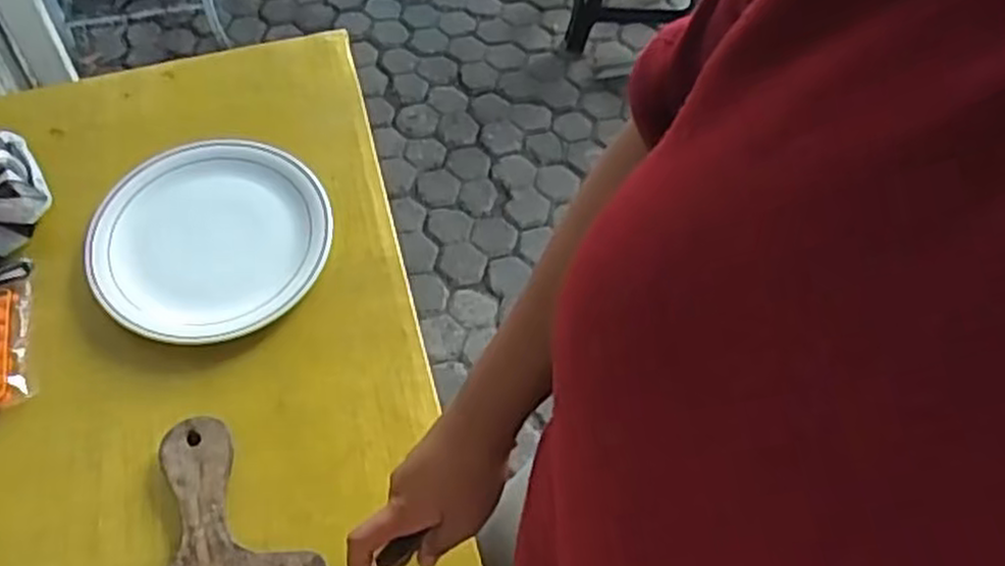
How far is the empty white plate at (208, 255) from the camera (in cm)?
74.2
